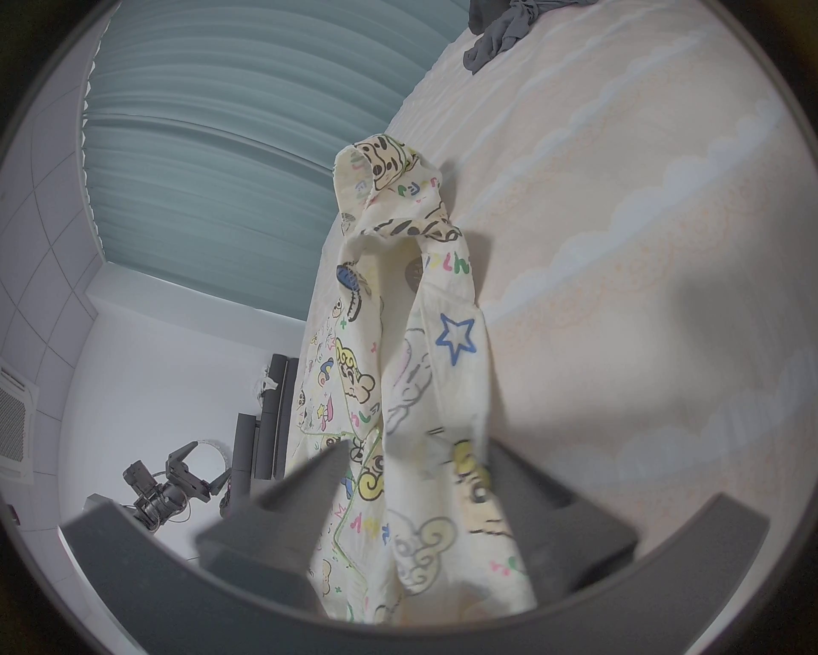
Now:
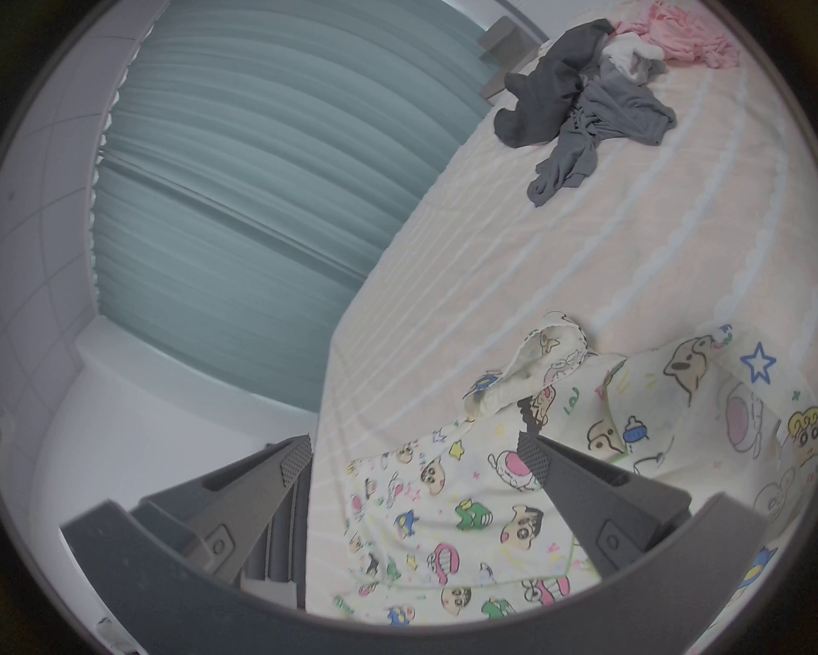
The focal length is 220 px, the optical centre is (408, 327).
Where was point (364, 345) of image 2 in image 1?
[340, 238]
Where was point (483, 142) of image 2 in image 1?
[463, 36]
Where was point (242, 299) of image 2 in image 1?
[239, 217]
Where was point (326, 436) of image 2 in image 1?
[308, 328]
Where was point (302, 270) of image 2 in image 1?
[293, 181]
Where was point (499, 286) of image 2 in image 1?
[425, 147]
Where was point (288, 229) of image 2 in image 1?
[276, 141]
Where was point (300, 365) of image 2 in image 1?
[301, 278]
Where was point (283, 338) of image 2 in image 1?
[282, 251]
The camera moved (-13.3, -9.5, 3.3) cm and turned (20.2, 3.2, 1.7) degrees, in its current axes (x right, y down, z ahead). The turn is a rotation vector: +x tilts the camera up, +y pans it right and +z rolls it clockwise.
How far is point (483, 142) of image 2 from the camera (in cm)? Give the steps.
Same point in image 1: (463, 36)
Lens distortion: too large to triangulate
Depth by eye ≈ 56.9 cm
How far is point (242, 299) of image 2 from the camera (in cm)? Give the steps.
Same point in image 1: (239, 217)
Lens distortion: too large to triangulate
Depth by eye ≈ 135.6 cm
